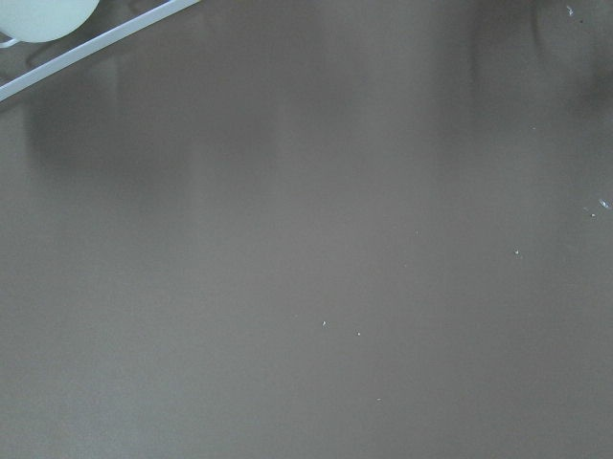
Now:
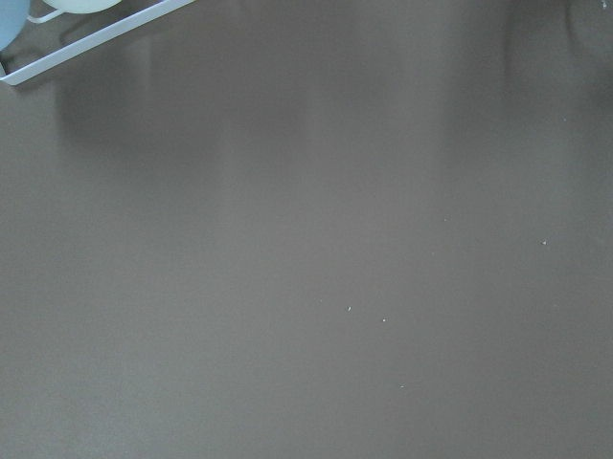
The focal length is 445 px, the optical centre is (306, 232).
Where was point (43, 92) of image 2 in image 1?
[12, 116]
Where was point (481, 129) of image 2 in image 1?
[451, 140]
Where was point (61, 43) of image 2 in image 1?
[29, 66]
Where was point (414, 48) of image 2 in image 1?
[381, 61]
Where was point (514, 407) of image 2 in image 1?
[492, 416]
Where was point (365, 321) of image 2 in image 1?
[341, 335]
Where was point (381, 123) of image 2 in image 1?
[351, 137]
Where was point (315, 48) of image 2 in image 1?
[282, 64]
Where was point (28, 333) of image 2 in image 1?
[5, 356]
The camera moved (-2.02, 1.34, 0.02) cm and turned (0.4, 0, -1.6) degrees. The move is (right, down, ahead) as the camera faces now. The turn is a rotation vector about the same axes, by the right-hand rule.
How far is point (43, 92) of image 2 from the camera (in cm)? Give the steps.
Match in image 1: (12, 116)
Lens distortion: small
Corrected for the turn = (12, 116) rotated by (-0.4, 0, 1.6) degrees = (16, 111)
Shift in x = 16 - 43 = -27 px
Pixels from centre = 16 - 306 = -290 px
Depth = (focal length × move right - pixels from centre × move ahead) / shift = (445 × (-2.02) - (-290) × 0.02) / (-27) = (-898.9 - (-5.8)) / (-27) = -893.1 / (-27) = 33.1 cm
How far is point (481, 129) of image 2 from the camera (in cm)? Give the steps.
Match in image 1: (451, 140)
Lens distortion: small
Corrected for the turn = (451, 140) rotated by (-0.4, 0, 1.6) degrees = (453, 147)
Shift in x = 453 - 481 = -28 px
Pixels from centre = 453 - 306 = 147 px
Depth = (focal length × move right - pixels from centre × move ahead) / shift = (445 × (-2.02) - 147 × 0.02) / (-28) = (-898.9 - 2.94) / (-28) = -901.84 / (-28) = 32.2 cm
